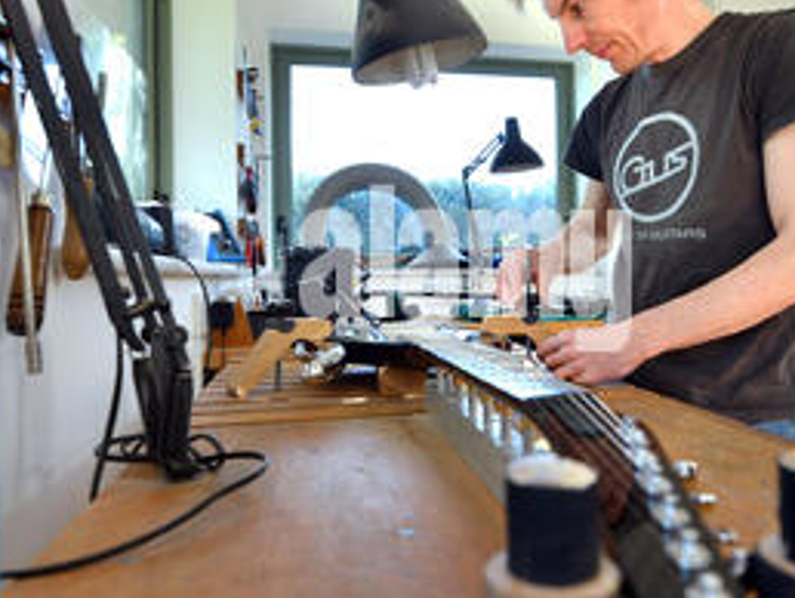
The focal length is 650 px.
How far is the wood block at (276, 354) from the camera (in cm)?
94.2
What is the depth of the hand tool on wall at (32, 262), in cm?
69.9
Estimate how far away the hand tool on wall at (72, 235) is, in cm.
83.7
